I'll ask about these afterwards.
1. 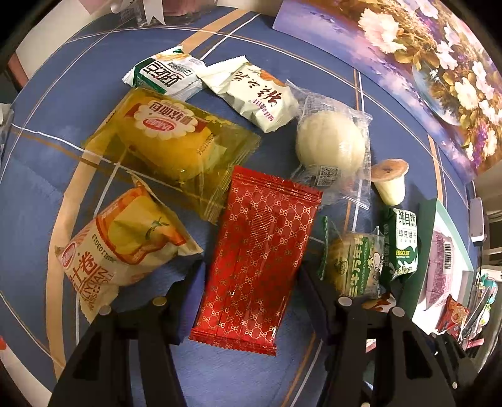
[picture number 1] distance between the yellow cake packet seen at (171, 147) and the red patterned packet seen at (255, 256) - 8.1 cm
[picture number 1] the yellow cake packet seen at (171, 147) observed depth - 9.8 cm
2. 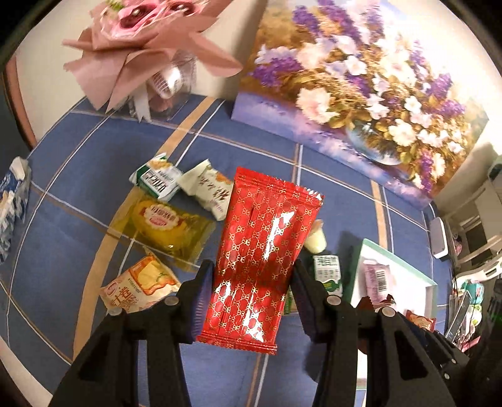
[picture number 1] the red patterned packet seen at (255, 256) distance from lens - 11.2 cm
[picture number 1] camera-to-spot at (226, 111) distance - 14.6 cm
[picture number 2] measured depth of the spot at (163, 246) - 20.5 cm
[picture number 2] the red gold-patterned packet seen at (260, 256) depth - 11.2 cm
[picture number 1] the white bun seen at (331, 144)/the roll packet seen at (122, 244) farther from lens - the white bun
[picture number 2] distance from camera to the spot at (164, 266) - 18.7 cm
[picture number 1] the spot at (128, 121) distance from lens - 9.1 cm
